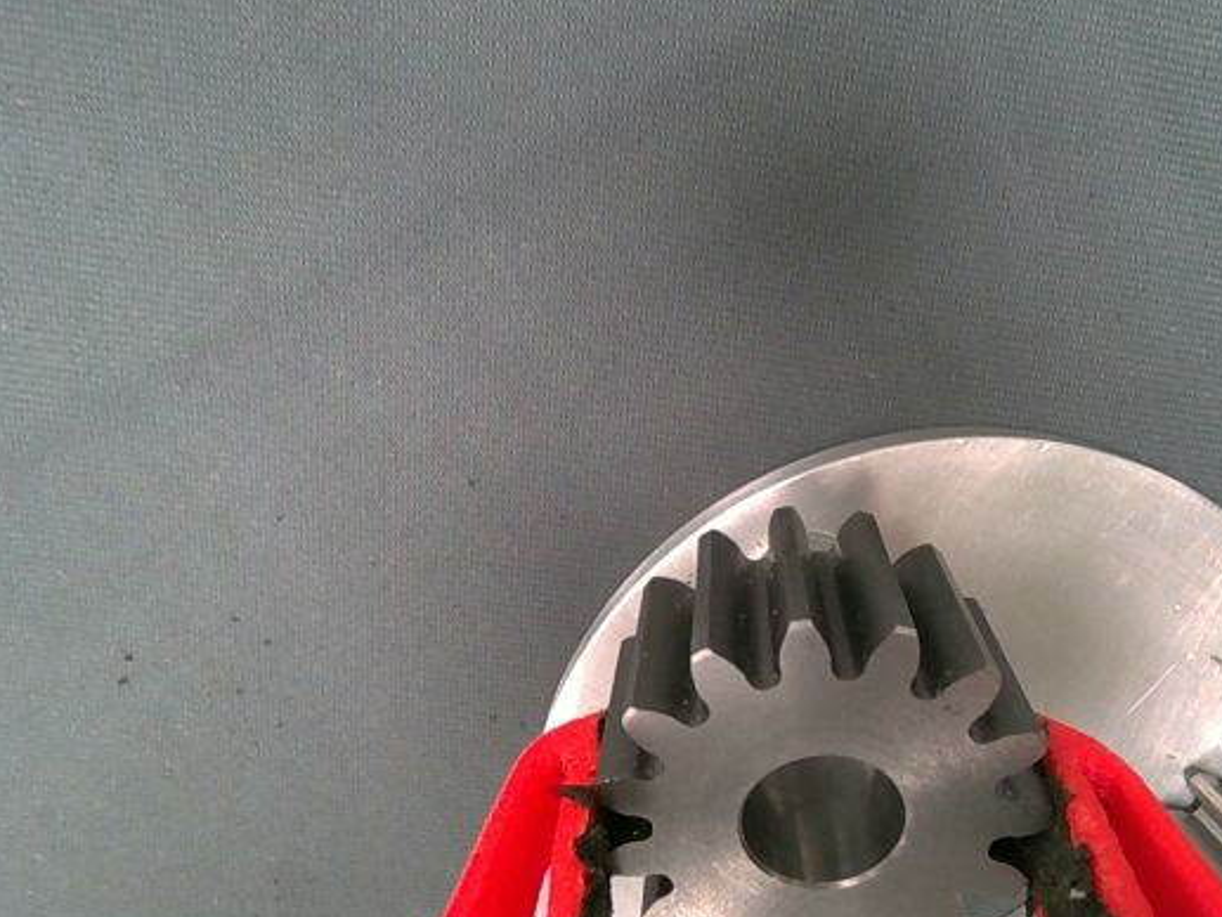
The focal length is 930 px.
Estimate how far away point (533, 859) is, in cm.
7.5
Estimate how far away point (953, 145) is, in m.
0.130
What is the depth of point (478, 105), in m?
0.125
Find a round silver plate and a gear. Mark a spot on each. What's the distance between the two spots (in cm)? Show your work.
Round silver plate: at (1147, 618), depth ~ 14.5 cm
Gear: at (828, 740), depth ~ 8.0 cm
Difference across the image ~ 5.8 cm
Depth difference = 14.5 - 8.0 = 6.5 cm
Distance = sqrt(difference across the image**2 + depth difference**2) = sqrt(5.8**2 + 6.5**2) = 8.7 cm
